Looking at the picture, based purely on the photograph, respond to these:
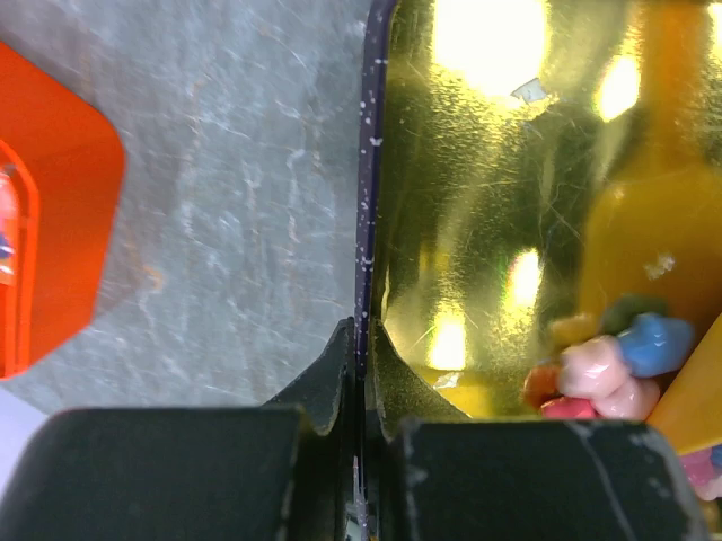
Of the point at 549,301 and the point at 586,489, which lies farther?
the point at 549,301

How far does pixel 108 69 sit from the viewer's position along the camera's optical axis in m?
0.207

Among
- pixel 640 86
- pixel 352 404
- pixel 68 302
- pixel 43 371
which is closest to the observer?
pixel 352 404

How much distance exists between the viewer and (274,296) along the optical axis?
24.6cm

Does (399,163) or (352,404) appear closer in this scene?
(352,404)

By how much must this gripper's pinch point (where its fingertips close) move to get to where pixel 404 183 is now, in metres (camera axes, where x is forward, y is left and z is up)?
(0.003, -0.014, 0.049)

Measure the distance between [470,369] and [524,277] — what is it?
4.7 centimetres

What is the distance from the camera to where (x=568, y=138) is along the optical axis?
0.142 metres

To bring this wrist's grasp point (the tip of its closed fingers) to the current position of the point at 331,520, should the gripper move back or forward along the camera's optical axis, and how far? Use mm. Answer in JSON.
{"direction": "back", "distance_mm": 87}

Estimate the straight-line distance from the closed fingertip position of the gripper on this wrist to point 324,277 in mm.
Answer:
83

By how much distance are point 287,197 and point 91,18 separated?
0.384 feet

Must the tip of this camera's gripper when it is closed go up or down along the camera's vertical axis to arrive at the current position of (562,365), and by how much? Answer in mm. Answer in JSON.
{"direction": "down", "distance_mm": 20}

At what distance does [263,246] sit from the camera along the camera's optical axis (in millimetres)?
231

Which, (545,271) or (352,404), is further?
(545,271)

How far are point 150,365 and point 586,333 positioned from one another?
291mm

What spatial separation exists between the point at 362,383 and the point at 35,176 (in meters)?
0.180

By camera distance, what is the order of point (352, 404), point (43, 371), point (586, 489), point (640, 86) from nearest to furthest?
point (586, 489)
point (352, 404)
point (640, 86)
point (43, 371)

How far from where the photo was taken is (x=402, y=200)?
155 millimetres

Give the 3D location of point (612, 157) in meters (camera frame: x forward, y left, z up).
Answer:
(0.145, -0.081, 0.038)

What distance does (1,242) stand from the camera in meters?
0.286

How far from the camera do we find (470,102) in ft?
0.454

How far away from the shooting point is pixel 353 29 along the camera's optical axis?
16.3 cm

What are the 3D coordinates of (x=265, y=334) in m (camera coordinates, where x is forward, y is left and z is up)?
(0.264, 0.061, -0.037)

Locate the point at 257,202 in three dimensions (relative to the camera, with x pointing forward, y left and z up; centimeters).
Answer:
(21.8, 5.4, 3.4)

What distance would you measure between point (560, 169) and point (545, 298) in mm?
52

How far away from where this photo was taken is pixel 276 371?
0.278 meters

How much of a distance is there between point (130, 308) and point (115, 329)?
32 millimetres
